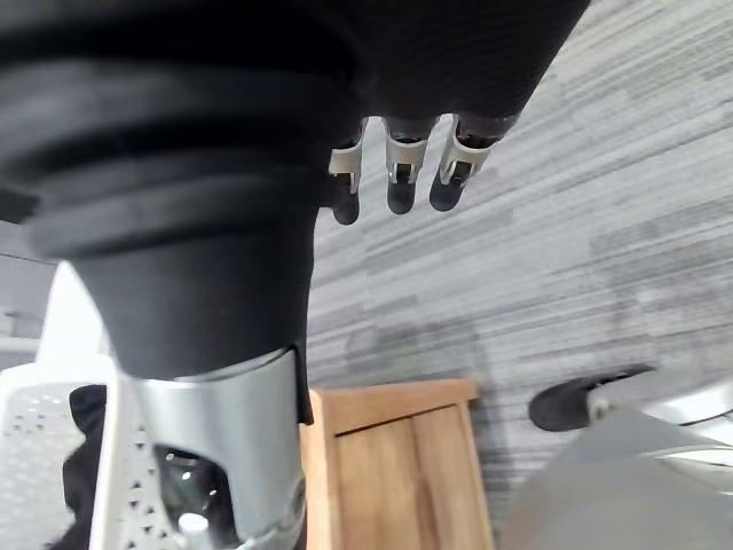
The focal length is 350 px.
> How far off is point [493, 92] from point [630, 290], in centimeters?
That's roughly 59.5 cm.
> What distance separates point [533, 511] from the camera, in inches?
It's roughly 8.0 in from the lens.
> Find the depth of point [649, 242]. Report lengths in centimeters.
It's about 52.7 cm away.
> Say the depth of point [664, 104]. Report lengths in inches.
About 21.6 in.
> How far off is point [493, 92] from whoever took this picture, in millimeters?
The depth is 78 mm.
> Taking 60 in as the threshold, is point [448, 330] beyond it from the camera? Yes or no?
No
